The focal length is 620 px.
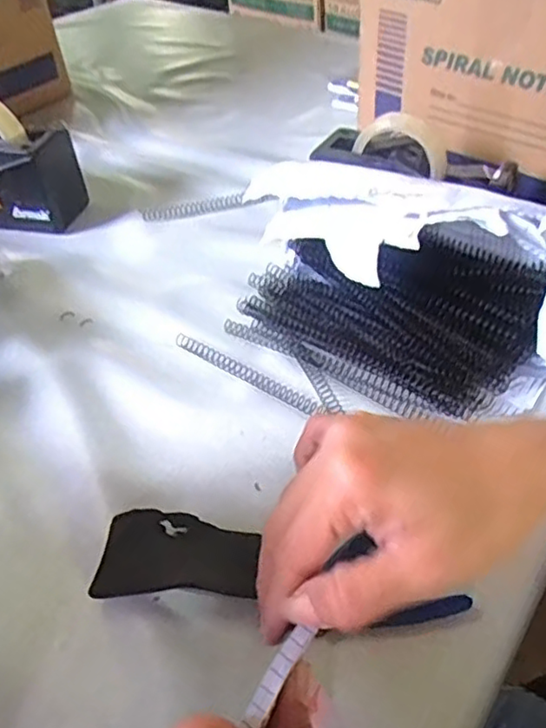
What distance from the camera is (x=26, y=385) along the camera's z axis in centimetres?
53.6

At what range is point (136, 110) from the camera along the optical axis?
98.8 centimetres

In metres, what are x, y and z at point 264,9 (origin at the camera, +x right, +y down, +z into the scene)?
(-0.011, -1.047, 2.050)

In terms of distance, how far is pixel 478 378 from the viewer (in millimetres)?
483

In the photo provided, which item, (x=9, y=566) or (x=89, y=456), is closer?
(x=9, y=566)

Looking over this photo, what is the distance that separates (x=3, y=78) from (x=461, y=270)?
2.321 feet

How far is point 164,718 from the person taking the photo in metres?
0.321

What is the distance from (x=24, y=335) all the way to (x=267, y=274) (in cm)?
22.4

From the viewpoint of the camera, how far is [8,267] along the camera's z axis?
67.0 centimetres

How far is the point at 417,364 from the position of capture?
0.494m

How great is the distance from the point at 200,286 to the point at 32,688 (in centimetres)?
38.9

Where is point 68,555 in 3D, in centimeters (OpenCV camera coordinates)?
(-13.3, 12.8, 41.3)

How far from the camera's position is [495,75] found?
2.024 feet

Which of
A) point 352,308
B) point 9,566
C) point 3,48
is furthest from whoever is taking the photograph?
point 3,48

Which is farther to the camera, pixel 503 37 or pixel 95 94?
pixel 95 94

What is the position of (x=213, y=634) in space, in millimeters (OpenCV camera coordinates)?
(-35, 162, 357)

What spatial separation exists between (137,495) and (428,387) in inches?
9.24

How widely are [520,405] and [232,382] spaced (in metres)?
0.235

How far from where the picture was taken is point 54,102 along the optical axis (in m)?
0.987

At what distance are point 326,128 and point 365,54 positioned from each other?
0.223m

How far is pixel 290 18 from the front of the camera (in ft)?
6.577

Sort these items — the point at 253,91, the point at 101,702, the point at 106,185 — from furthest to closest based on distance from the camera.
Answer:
the point at 253,91
the point at 106,185
the point at 101,702
